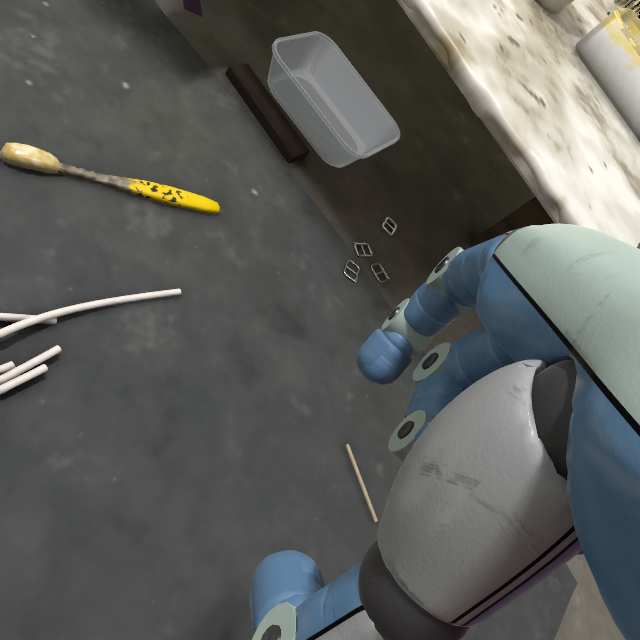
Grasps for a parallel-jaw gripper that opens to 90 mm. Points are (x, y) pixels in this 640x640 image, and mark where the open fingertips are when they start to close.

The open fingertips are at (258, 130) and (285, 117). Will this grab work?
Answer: Yes

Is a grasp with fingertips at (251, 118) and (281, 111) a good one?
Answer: Yes

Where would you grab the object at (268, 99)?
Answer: [[245, 114], [280, 107]]

